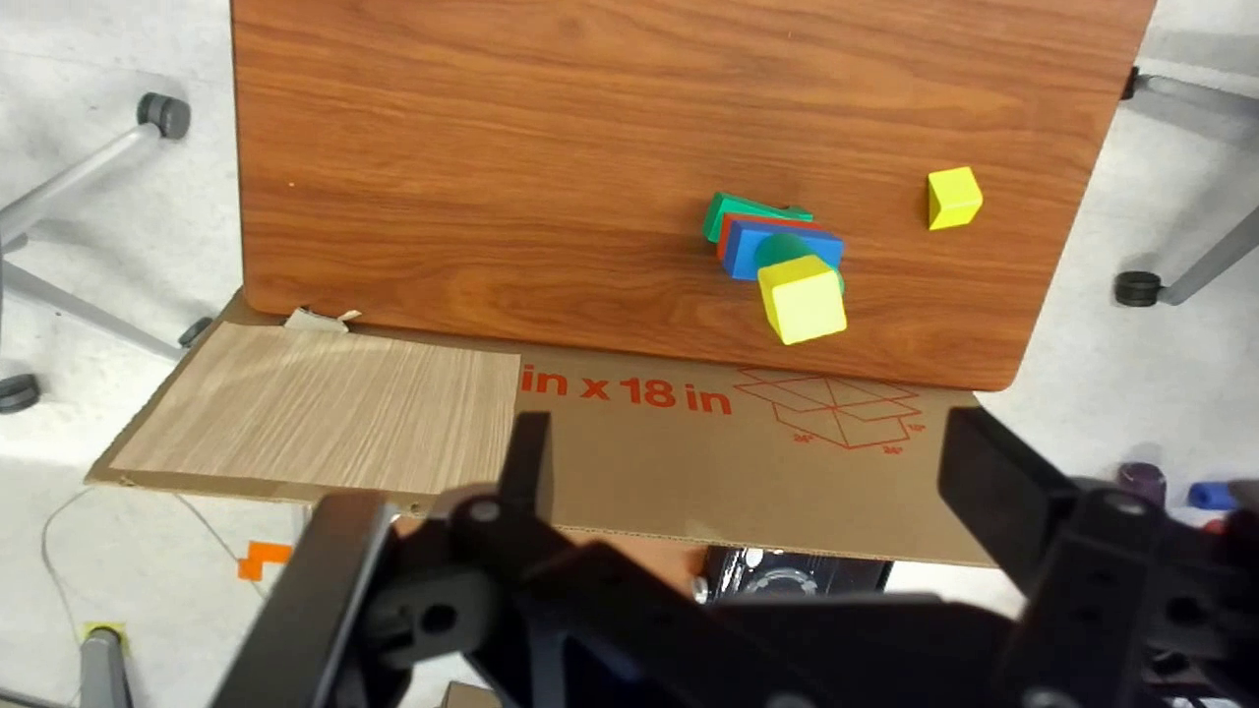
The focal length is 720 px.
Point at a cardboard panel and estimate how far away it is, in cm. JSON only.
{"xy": [709, 482], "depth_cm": 48.0}
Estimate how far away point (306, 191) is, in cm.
49.8
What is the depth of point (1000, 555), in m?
0.14
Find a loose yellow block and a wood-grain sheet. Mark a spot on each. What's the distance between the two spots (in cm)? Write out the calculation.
Loose yellow block: at (953, 201), depth ≈ 50.1 cm
Wood-grain sheet: at (365, 409), depth ≈ 48.1 cm
Offset across the image ≈ 42.5 cm
Depth offset = 50.1 - 48.1 = 2.0 cm
Total distance = sqrt(offset across the image^2 + depth offset^2) = sqrt(42.5^2 + 2.0^2) = 42.5 cm
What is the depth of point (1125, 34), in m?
0.49
